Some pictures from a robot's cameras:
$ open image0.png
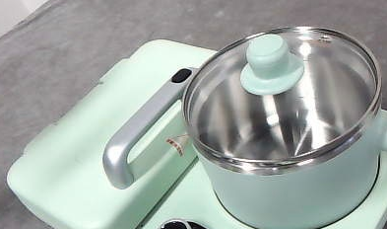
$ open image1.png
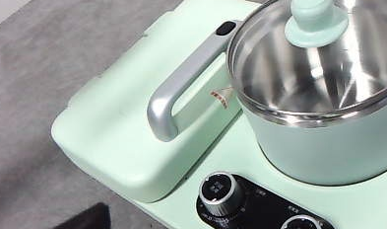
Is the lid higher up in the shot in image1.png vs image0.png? yes
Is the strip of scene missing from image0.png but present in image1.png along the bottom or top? bottom
